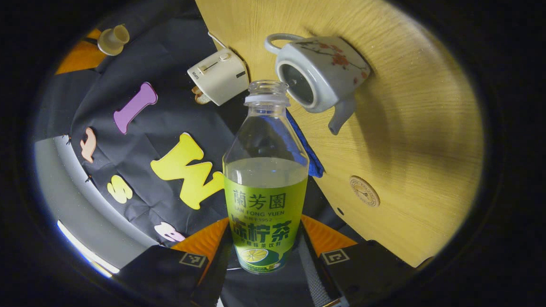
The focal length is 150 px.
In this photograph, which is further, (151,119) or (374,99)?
(151,119)

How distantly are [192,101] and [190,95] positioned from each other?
3.2 centimetres

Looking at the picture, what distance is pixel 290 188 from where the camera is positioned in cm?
9.0

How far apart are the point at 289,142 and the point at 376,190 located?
10.29 inches

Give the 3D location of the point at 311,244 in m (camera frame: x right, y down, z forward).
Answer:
(0.028, 0.072, 0.086)

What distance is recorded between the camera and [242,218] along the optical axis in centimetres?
9.4

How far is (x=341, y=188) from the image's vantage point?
43.5cm

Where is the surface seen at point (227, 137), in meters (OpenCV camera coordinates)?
(-0.180, -0.071, 0.575)

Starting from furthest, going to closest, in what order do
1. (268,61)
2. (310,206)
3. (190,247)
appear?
(310,206)
(268,61)
(190,247)

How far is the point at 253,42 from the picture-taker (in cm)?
23.0

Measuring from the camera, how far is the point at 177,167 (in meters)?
0.567

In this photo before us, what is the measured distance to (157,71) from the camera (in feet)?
1.383

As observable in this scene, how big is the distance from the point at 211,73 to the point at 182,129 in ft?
1.110

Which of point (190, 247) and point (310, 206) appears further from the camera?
point (310, 206)

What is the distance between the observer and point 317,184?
2.251 feet

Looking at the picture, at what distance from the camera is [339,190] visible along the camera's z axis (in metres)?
0.471

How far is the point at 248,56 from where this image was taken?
30.9 cm

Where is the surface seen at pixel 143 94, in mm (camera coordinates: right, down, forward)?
(-582, -311, 444)

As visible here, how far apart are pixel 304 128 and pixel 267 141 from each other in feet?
1.050

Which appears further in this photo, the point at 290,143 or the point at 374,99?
the point at 374,99

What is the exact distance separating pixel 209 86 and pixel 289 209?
1.258ft

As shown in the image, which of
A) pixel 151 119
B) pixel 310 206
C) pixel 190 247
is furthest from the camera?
pixel 310 206

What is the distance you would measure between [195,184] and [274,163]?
0.635 metres
